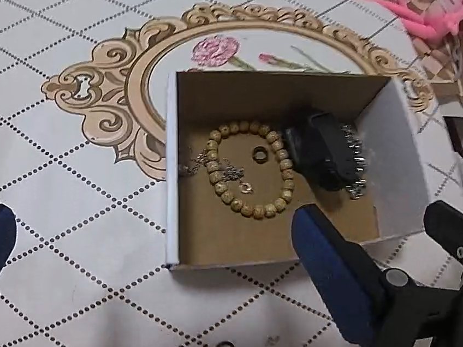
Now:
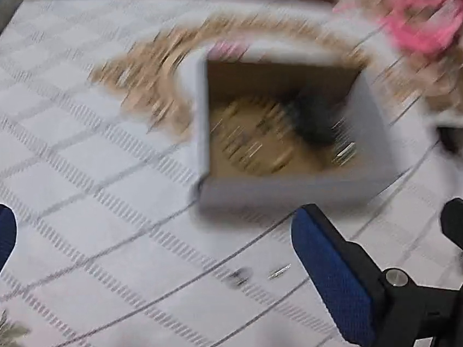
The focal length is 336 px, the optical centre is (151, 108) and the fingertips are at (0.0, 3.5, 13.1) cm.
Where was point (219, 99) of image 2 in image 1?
[202, 118]
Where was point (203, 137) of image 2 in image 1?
[175, 184]
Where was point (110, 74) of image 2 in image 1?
[68, 84]
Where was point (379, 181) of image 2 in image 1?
[402, 224]
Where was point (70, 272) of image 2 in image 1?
[29, 338]
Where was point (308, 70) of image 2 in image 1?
[316, 80]
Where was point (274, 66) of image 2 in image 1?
[273, 75]
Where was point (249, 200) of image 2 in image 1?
[240, 263]
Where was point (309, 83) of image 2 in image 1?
[316, 96]
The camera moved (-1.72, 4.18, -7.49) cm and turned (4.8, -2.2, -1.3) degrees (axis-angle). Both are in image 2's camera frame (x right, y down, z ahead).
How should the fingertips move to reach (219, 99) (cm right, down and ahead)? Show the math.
Same point in image 1: (202, 118)
Lens distortion: small
Without the rotation = (202, 118) rotated by (-4.8, 2.2, 1.3) degrees = (215, 148)
Disparity in y = 148 − 99 = 49 px
Pixels from centre = 148 − 108 = 40 px
Depth = (focal length × move down − pixels from centre × move ahead) / disparity = (336 × 4.18 − 40 × (-7.49)) / 49 = (1404.48 − (-299.6)) / 49 = 1704.08 / 49 = 34.8 cm
Right of the camera = (x − centre x) × depth / focal length = (219 − 151) × 34.8 / 336 = 7.0 cm
Down from the camera = (y − centre y) × depth / focal length = (99 − 108) × 34.8 / 336 = -0.9 cm
From the fingertips = (right, down, depth) − fingertips = (7.0, -0.9, 34.8) − (0.0, 3.5, 13.1) = (7.0, -4.4, 21.7) cm
Between the fingers? no
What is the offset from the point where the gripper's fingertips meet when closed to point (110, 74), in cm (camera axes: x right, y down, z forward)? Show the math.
Same point in image 1: (68, 84)
Lens distortion: small
Without the rotation = (68, 84) rotated by (-4.8, 2.2, 1.3) degrees = (82, 111)
Disparity in y = 111 − 74 = 37 px
Pixels from centre = 111 − 108 = 3 px
Depth = (focal length × move down − pixels from centre × move ahead) / disparity = (336 × 4.18 − 3 × (-7.49)) / 37 = (1404.48 − (-22.47)) / 37 = 1426.95 / 37 = 38.6 cm
Right of the camera = (x − centre x) × depth / focal length = (110 − 151) × 38.6 / 336 = -4.7 cm
Down from the camera = (y − centre y) × depth / focal length = (74 − 108) × 38.6 / 336 = -3.9 cm
From the fingertips = (right, down, depth) − fingertips = (-4.7, -3.9, 38.6) − (0.0, 3.5, 13.1) = (-4.7, -7.4, 25.5) cm
Between the fingers? no
